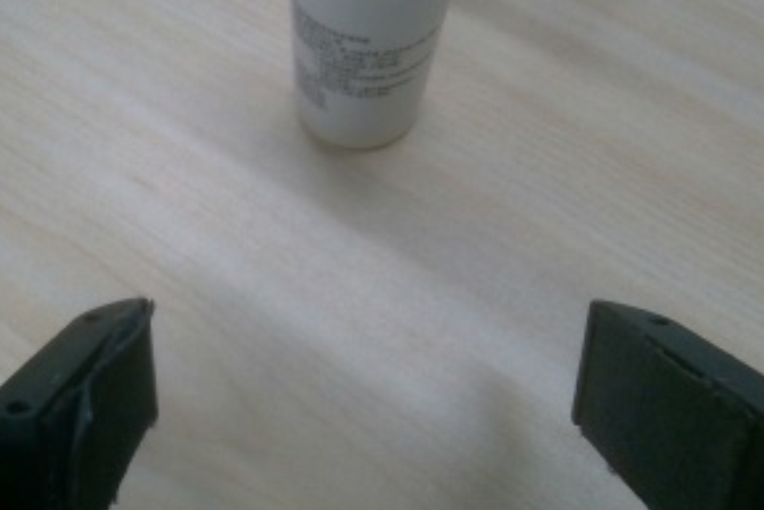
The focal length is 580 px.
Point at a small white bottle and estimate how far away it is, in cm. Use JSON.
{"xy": [368, 17], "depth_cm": 9.7}
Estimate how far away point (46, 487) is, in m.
0.061
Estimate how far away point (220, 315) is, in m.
0.125
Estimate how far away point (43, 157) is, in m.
0.137
